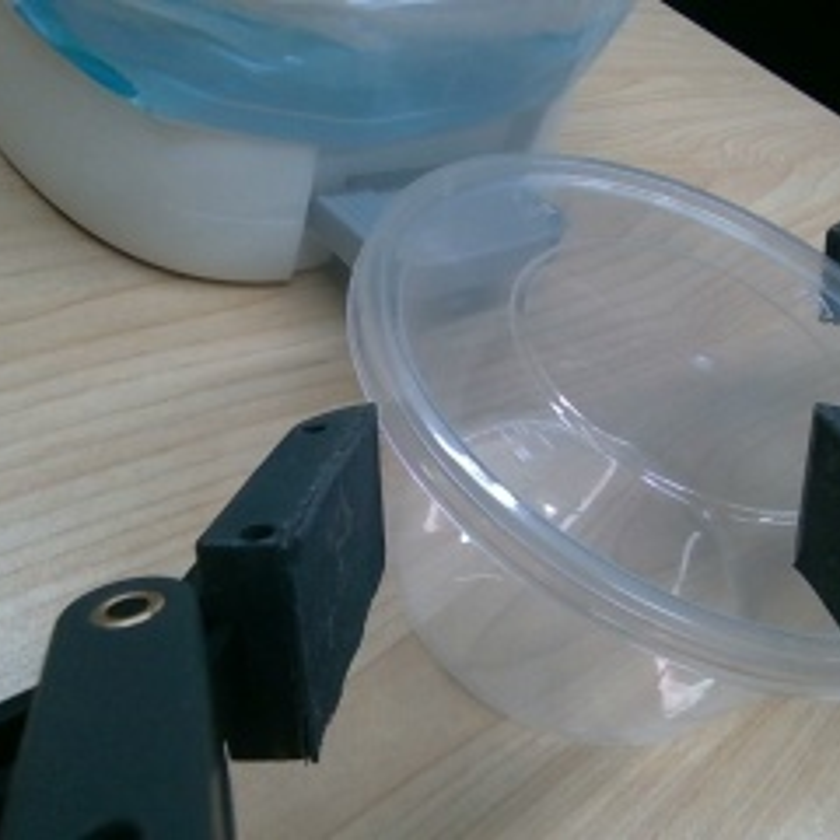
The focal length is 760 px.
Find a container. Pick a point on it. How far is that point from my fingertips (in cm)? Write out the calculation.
Where the fingertips would meet: at (588, 465), depth ≈ 11.2 cm
Container: at (607, 337), depth ≈ 18.1 cm
Ahead = object depth - fingertip depth = 18.1 - 11.2 = 6.9 cm
Right of the fingertips ≈ 1.1 cm
Down from the fingertips ≈ -2.6 cm
Straight-line distance = √(ahead² + right² + down²) = √(6.9² + 1.1² + (-2.6)²) = 7.5 cm
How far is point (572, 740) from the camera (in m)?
0.146
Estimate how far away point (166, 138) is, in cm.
16.6
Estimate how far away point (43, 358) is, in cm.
16.5
